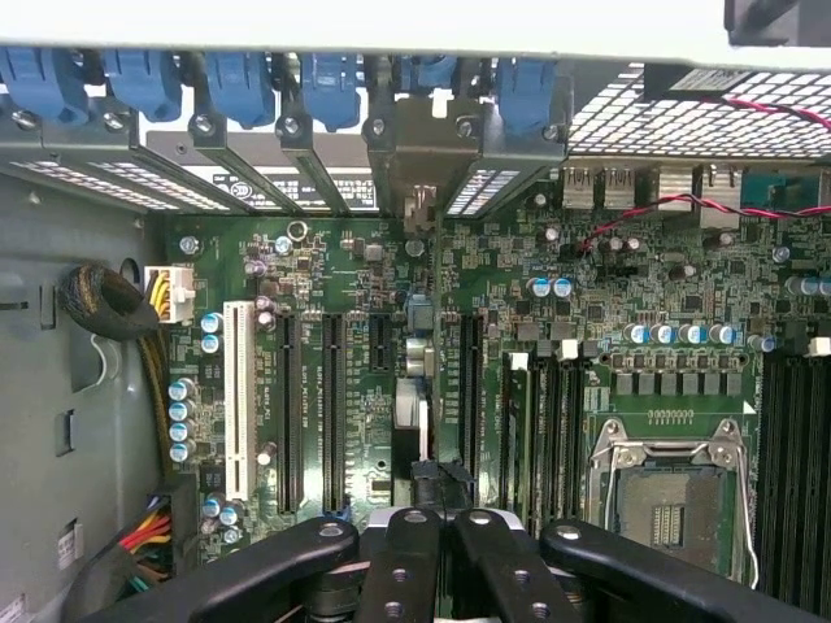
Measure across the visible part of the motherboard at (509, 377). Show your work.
True span: about 27.2 cm
Endpoints: (172, 363), (761, 388)
Span in the image = sqrt((761 - 172)^2 + (388 - 363)^2) = 590 px
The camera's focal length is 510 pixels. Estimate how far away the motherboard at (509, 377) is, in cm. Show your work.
Distance from the camera = focal length * true span / span in the image = 510 * 27.2 / 590 = 23.5 cm
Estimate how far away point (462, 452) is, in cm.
23.4
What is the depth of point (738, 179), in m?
0.203
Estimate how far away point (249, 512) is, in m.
0.231
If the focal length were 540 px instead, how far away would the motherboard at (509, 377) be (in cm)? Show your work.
Distance from the camera = focal length * true span / span in the image = 540 * 27.2 / 590 = 24.9 cm
